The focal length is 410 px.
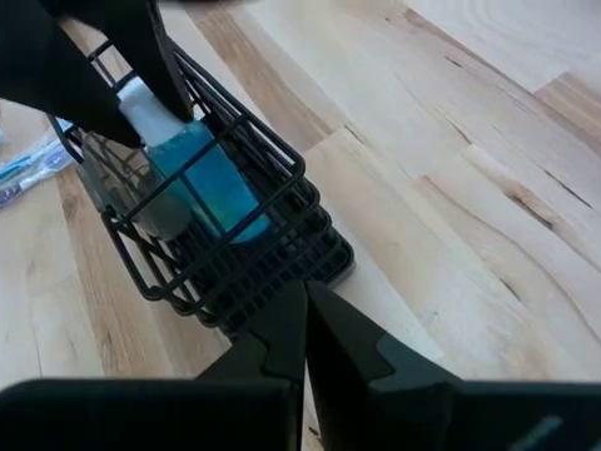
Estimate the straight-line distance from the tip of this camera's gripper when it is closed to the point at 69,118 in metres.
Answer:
0.112

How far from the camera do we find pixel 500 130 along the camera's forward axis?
241 millimetres

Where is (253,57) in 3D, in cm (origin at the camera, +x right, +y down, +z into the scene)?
(-3.8, -13.6, 32.7)

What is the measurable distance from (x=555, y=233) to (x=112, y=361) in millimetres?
257

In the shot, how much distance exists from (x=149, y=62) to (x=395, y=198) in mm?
154

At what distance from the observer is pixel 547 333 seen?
192mm

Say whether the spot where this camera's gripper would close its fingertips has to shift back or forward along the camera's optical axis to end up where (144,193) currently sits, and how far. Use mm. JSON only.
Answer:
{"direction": "forward", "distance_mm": 71}

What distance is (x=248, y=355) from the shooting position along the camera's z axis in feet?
0.212

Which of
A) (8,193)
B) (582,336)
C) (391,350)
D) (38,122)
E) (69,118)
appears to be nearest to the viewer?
(391,350)

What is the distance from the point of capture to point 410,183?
0.242m

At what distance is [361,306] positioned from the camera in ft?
0.718

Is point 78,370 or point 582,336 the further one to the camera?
point 78,370

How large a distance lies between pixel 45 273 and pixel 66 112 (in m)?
0.196

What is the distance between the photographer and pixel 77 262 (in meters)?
0.284

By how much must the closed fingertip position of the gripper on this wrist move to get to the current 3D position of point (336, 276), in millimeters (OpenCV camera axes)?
(18, 9, 116)

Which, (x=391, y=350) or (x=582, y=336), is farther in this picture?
(x=582, y=336)

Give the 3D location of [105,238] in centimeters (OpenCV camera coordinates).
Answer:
(-14.3, 1.0, 28.7)

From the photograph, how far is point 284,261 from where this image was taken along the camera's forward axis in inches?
8.80

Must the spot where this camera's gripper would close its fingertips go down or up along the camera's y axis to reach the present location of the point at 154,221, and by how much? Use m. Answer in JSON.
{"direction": "up", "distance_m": 0.021}

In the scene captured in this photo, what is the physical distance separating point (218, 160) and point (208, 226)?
0.122 feet

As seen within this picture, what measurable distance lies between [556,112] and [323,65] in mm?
150

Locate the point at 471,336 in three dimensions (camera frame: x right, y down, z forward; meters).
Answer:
(0.080, 0.053, 0.200)

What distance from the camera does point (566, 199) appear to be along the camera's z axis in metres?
0.216

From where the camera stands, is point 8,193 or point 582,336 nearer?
point 582,336

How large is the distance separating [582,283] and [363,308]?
100 millimetres

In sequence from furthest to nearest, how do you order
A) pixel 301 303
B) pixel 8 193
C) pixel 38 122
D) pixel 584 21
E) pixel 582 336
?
pixel 38 122 → pixel 8 193 → pixel 584 21 → pixel 582 336 → pixel 301 303

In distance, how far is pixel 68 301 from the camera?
0.272 meters
